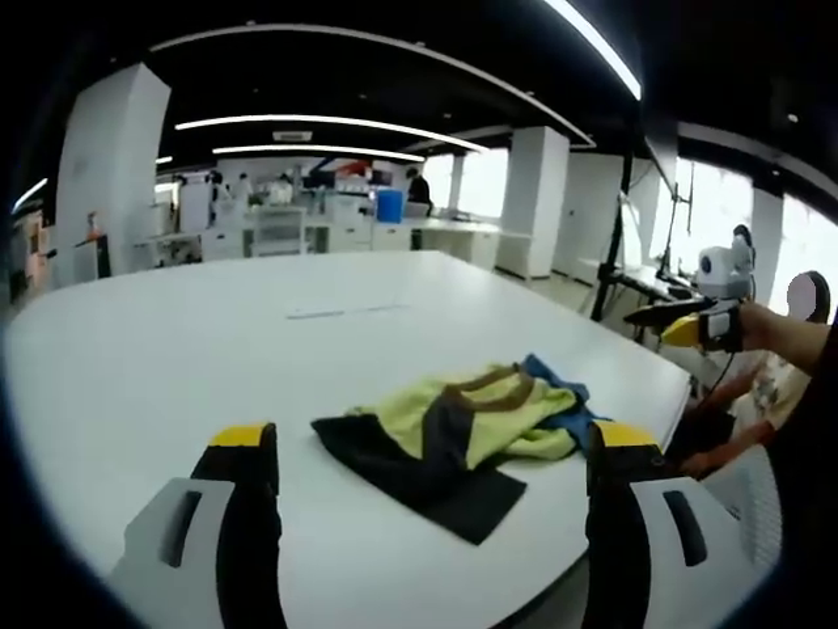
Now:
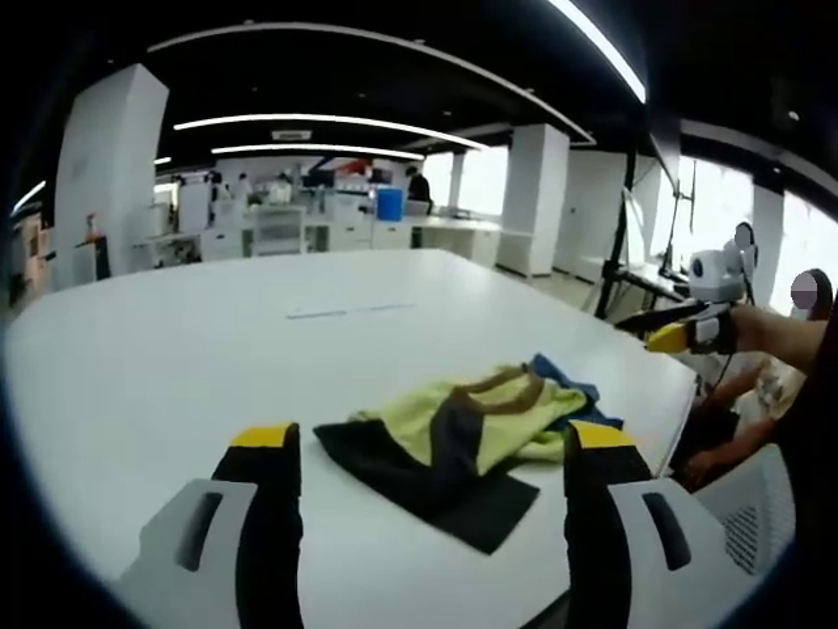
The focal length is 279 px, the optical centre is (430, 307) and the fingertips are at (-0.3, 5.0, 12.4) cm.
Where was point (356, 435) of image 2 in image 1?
[352, 429]
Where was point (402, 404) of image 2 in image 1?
[396, 400]
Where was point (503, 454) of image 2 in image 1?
[492, 449]
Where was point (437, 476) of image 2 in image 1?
[428, 470]
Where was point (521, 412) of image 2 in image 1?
[511, 410]
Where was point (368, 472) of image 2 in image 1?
[363, 465]
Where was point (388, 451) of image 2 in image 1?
[382, 445]
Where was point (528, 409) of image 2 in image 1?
[518, 407]
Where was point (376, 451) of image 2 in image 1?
[370, 445]
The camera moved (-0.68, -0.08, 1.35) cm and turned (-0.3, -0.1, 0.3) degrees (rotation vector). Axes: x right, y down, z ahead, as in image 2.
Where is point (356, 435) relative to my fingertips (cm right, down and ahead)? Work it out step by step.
Same point in image 1: (352, 429)
Lens distortion: small
Corrected for the turn = (352, 429) rotated by (0.3, 0.1, -0.3) degrees = (353, 428)
Parallax in y = 428 − 435 = -7 px, too small to triangulate
Estimated depth ≈ 23.4 cm
Right of the camera ≈ -6.9 cm
Down from the camera ≈ 12.0 cm
From the fingertips = (right, down, depth) − fingertips = (-6.9, 12.0, 23.4) − (-0.3, 5.0, 12.4) = (-6.6, 7.0, 11.0) cm
Between the fingers? no
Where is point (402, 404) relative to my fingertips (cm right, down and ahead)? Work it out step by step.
Same point in image 1: (396, 400)
Lens distortion: small
Corrected for the turn = (396, 400) rotated by (0.3, 0.1, -0.3) degrees = (397, 399)
Parallax in x = 397 − 402 = -5 px, too small to triangulate
Estimated depth ≈ 28.6 cm
Right of the camera ≈ -3.0 cm
Down from the camera ≈ 10.4 cm
From the fingertips = (right, down, depth) − fingertips = (-3.0, 10.4, 28.6) − (-0.3, 5.0, 12.4) = (-2.7, 5.4, 16.2) cm
Between the fingers? no
